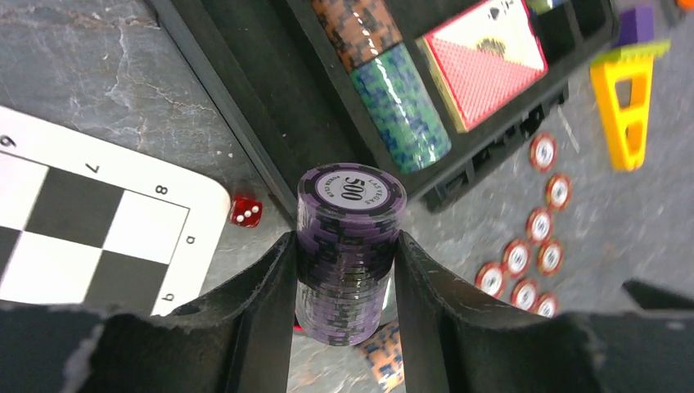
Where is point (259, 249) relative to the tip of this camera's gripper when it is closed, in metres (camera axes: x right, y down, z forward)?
(-0.062, 0.017, 0.094)

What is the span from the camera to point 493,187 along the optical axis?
13.16 inches

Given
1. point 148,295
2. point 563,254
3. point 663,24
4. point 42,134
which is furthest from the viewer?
point 663,24

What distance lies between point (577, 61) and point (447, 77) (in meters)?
0.144

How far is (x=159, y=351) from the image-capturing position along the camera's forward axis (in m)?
0.031

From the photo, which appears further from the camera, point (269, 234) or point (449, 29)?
point (269, 234)

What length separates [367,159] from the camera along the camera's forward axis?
216mm

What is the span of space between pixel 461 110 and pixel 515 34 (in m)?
0.072

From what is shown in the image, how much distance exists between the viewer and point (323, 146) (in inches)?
8.65

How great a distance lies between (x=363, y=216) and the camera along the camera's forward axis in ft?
0.375

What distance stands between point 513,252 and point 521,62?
187 millimetres

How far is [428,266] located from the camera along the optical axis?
103mm

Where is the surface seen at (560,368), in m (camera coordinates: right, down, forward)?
(0.018, 0.015, 0.031)

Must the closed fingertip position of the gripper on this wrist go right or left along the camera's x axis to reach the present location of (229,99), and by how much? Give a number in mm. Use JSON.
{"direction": "left", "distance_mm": 59}

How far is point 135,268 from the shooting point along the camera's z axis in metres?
0.210

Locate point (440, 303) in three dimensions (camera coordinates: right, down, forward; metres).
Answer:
(0.017, 0.021, 0.070)

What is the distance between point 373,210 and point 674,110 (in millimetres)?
568

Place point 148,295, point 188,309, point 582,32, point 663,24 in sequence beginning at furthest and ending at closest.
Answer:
point 663,24
point 582,32
point 148,295
point 188,309

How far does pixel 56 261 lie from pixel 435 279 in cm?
21.1

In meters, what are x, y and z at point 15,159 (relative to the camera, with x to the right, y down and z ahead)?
(-0.176, -0.020, 0.183)

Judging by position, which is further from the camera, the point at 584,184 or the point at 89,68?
the point at 584,184

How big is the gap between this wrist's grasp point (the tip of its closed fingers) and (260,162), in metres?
0.071

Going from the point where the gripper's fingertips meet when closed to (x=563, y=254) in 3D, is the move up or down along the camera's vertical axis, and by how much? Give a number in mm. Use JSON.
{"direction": "down", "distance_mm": 44}

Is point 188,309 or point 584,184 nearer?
point 188,309

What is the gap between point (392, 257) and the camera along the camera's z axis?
129mm

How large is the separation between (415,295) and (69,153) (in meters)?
0.205

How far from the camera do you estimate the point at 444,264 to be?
316 millimetres
